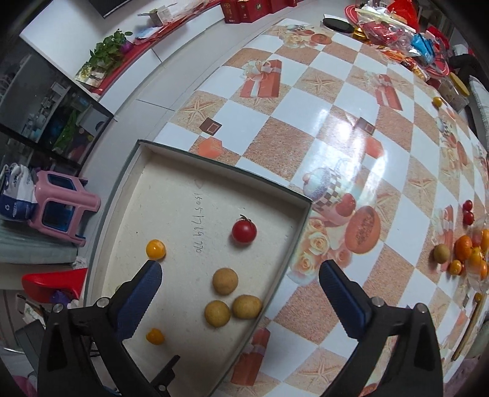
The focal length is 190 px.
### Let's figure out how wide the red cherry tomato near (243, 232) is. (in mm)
23 millimetres

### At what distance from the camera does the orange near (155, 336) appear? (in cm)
17 centimetres

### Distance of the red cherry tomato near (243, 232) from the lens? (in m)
0.17 metres

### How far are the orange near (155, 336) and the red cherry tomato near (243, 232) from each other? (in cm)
17 centimetres

